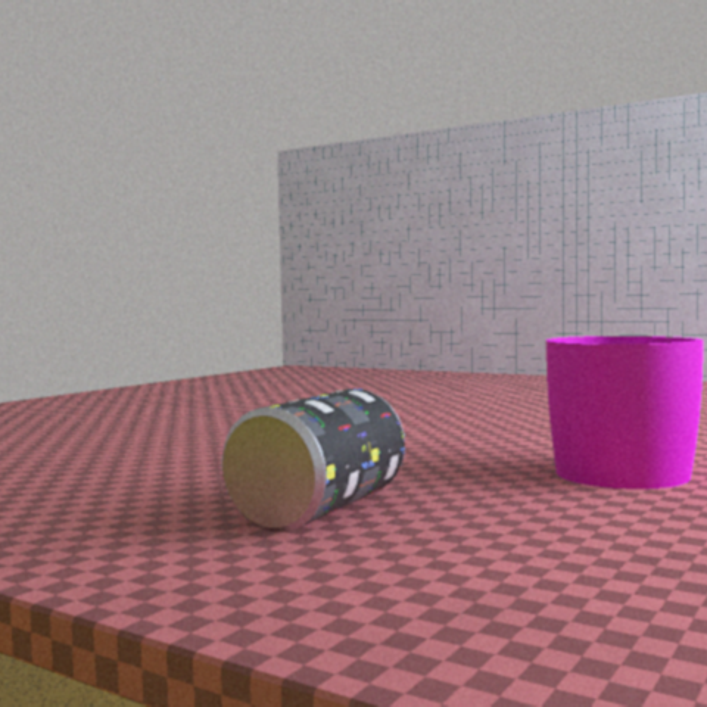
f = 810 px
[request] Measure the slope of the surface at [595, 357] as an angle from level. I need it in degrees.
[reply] 89
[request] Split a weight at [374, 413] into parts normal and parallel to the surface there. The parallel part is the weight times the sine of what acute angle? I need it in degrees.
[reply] 48
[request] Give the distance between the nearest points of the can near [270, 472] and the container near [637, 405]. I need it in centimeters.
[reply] 12.3
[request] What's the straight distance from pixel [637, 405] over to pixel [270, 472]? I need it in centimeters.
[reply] 25.6
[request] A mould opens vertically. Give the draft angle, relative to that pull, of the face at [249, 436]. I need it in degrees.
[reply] 0
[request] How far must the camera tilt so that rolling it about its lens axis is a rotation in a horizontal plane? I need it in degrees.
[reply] 86
